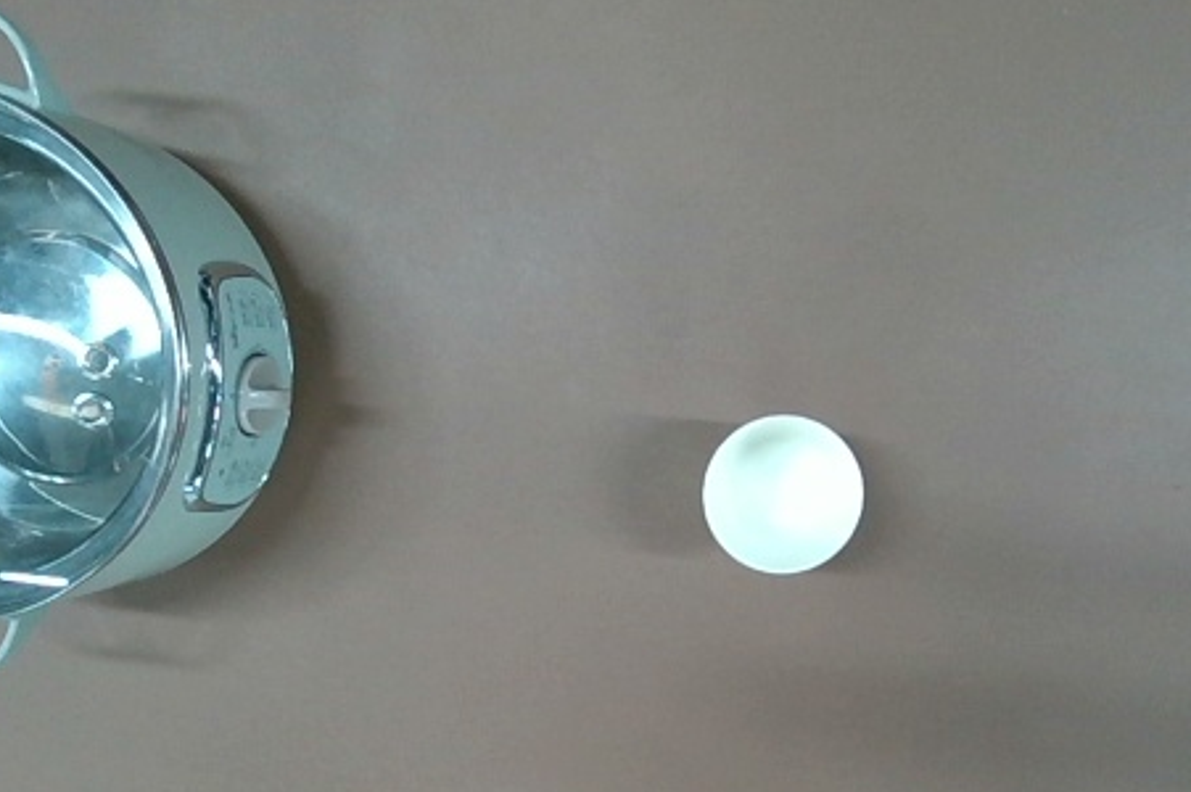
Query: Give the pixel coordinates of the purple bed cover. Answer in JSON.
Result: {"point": null}
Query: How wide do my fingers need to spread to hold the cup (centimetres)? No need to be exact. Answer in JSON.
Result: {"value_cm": 8}
